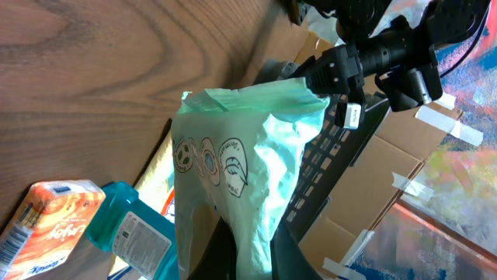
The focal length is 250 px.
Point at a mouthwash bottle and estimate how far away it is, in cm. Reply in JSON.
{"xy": [130, 230], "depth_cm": 25.5}
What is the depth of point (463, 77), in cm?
82.6
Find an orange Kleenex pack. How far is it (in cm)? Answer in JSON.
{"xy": [60, 203], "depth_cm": 18.2}
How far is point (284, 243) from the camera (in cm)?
6.7
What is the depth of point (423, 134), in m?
0.86
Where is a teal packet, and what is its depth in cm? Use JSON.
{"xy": [244, 129], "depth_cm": 8.1}
